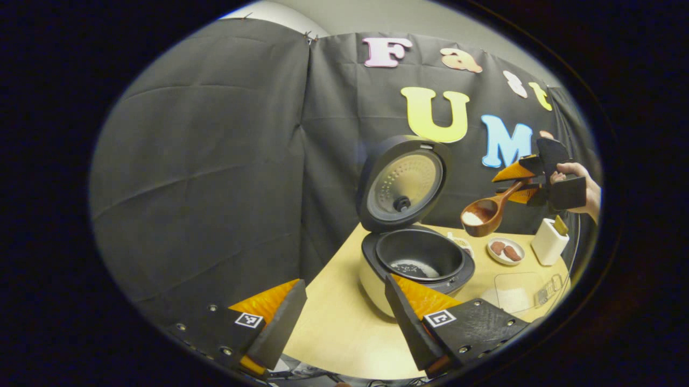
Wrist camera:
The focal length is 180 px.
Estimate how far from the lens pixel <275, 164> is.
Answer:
The distance from the camera to pixel <275, 164> is 75.3 centimeters.
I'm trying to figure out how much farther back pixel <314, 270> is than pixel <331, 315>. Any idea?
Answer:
The depth of pixel <314, 270> exceeds that of pixel <331, 315> by 80.1 centimeters.
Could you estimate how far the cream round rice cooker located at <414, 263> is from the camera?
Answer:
The range from the camera to the cream round rice cooker located at <414, 263> is 45.1 centimeters.
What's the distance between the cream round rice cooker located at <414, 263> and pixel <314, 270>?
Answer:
Going straight from the cream round rice cooker located at <414, 263> to pixel <314, 270> covers 87.9 centimeters.
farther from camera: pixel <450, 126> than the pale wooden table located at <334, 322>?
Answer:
yep
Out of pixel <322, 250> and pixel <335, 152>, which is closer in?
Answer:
Comparing how far pixel <322, 250> and pixel <335, 152> are from the camera, the nearer is pixel <335, 152>.
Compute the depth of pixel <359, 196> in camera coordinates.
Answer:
The distance between the lens and pixel <359, 196> is 37.3 centimeters.
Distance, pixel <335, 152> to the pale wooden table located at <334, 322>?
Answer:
Between pixel <335, 152> and the pale wooden table located at <334, 322>, the distance is 83.8 centimeters.
